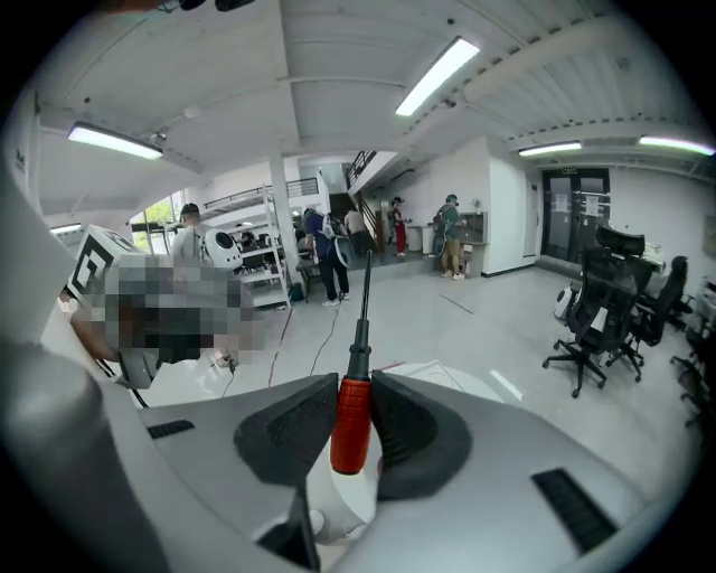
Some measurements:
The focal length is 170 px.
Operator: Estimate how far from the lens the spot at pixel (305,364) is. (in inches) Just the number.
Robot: 57.3
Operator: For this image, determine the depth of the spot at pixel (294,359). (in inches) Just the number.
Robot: 59.6
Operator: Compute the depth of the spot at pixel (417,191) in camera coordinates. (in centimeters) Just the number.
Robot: 418.9
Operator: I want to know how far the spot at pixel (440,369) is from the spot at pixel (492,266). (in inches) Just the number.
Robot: 137.1
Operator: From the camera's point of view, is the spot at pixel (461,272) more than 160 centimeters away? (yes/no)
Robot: yes
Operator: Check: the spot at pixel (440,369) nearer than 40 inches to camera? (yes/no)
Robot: yes
